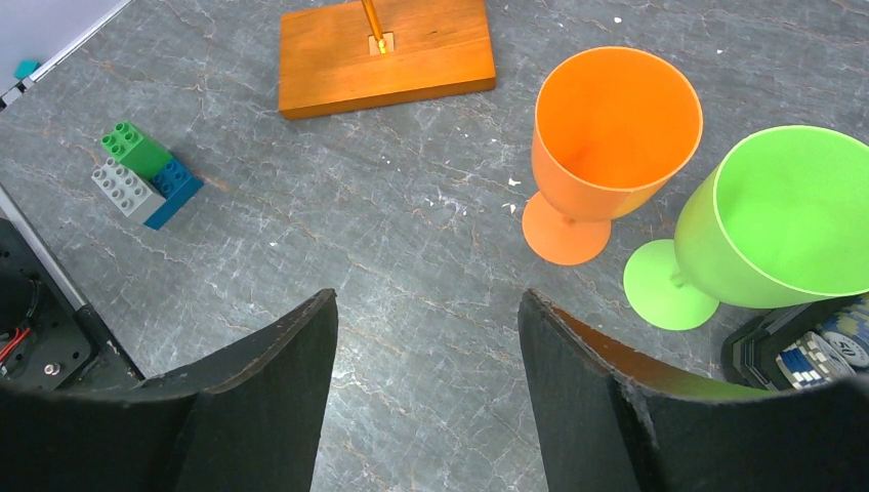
Should I advise someone starting from the orange cup near (617,113) to search to the right in the image for the green cup near (768,250)?
1) yes
2) no
1)
If I nudge the orange cup near (617,113) horizontally to decrease its separation from the gripper, does it move left or right?
1) left
2) right
1)
Measuring distance in pixels from the image's bottom edge, which of the green cup near (768,250) or the orange cup near (617,113) is closer?
1) the orange cup
2) the green cup
2)
